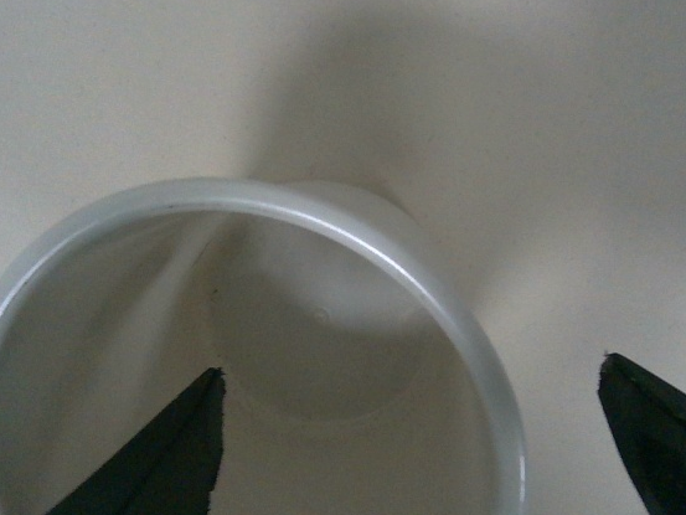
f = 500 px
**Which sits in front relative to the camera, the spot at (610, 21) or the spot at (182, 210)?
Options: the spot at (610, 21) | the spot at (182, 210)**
the spot at (182, 210)

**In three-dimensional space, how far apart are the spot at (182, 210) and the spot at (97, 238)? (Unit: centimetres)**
1.5 centimeters

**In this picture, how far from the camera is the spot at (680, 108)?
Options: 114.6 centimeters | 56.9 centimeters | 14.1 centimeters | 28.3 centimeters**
14.1 centimeters

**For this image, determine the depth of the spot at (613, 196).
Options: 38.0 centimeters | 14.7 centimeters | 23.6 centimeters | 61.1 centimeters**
14.7 centimeters

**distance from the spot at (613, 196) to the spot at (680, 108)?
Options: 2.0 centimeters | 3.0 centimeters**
3.0 centimeters

